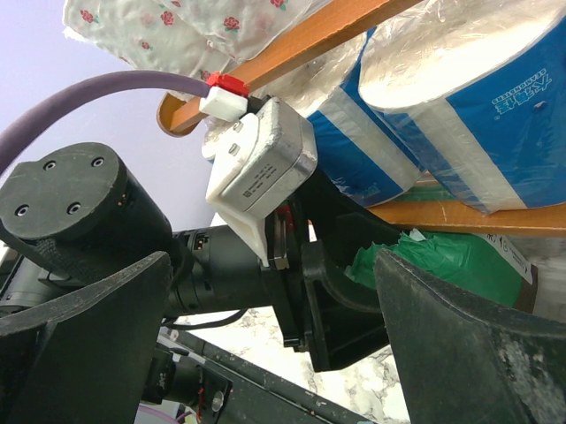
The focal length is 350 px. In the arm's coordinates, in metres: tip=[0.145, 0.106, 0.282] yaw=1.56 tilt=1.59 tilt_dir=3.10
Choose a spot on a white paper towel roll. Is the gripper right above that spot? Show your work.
White paper towel roll: pixel (464, 77)
Where the gripper would land: (317, 283)
Error right in the image ≈ 0.096 m
Error up in the image ≈ 0.042 m
Image right, in the arm's axes = (cos(yaw), sin(yaw)) = (cos(1.56), sin(1.56)) = (0.011, 1.000)
Image up, in the arm's axes = (-sin(yaw), cos(yaw)) = (-1.000, 0.011)
Move = error right × image right + error up × image up = 0.096 × (0.011, 1.000) + 0.042 × (-1.000, 0.011) = (-0.041, 0.096) m
Goal = tip + move = (0.145, 0.106) + (-0.041, 0.096) = (0.104, 0.202) m
Length of the move = √((-0.041)² + 0.096²) = 0.104 m
Lined up (within 0.02 m)? 0.104 ≥ 0.02, so no
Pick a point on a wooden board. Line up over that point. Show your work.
Wooden board: pixel (345, 18)
Where the gripper would land: (317, 283)
Error right in the image ≈ 0.071 m
Error up in the image ≈ 0.093 m
Image right, in the arm's axes = (cos(yaw), sin(yaw)) = (cos(1.56), sin(1.56)) = (0.011, 1.000)
Image up, in the arm's axes = (-sin(yaw), cos(yaw)) = (-1.000, 0.011)
Move = error right × image right + error up × image up = 0.071 × (0.011, 1.000) + 0.093 × (-1.000, 0.011) = (-0.092, 0.072) m
Goal = tip + move = (0.145, 0.106) + (-0.092, 0.072) = (0.053, 0.178) m
Length of the move = √((-0.092)² + 0.072²) = 0.117 m
Lined up before moving (within 0.02 m)? 0.117 ≥ 0.02, so no
